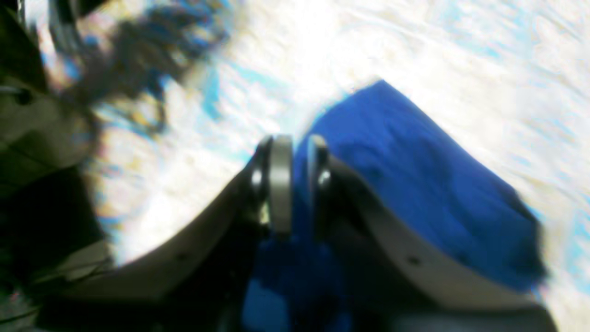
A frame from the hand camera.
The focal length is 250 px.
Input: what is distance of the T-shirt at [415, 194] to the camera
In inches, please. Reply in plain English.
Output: The T-shirt at [415, 194] has a depth from the camera of 8.4 in.
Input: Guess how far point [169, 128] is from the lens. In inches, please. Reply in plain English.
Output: Measured from the camera, point [169, 128] is 9.0 in away.
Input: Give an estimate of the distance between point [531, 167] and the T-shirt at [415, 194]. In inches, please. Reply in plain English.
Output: The distance of point [531, 167] from the T-shirt at [415, 194] is about 4.4 in.
